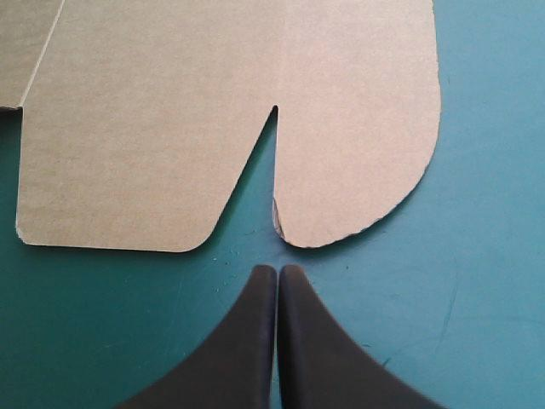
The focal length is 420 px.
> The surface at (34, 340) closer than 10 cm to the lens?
Nope.
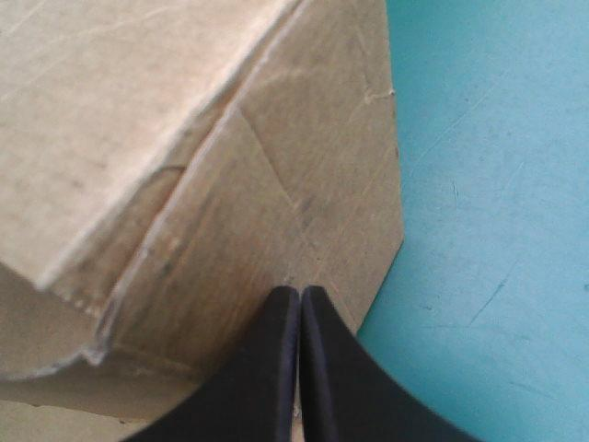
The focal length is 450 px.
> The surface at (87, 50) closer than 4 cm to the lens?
Nope.
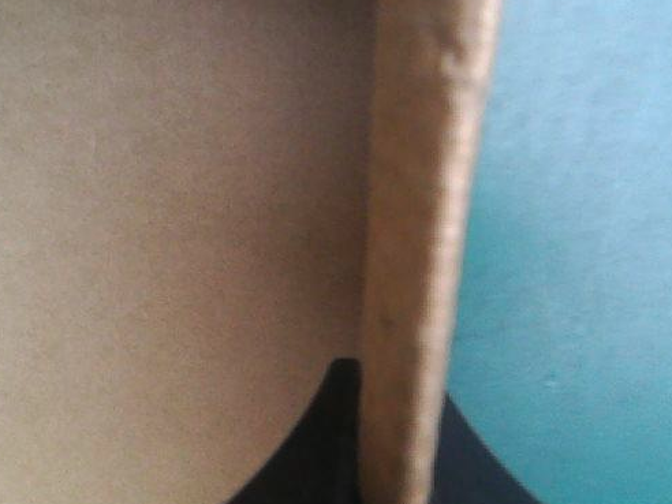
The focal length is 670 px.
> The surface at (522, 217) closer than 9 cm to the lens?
Nope.
